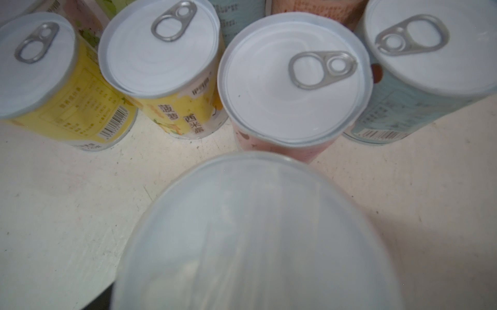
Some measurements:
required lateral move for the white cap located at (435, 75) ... right
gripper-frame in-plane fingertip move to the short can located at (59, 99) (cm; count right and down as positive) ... (-11, -7)
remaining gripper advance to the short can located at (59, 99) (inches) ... 2
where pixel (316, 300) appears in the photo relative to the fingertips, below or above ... below
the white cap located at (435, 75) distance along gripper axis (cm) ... 3
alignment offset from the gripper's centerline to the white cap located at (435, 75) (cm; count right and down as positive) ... (9, -8)
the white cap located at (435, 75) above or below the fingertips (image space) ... above
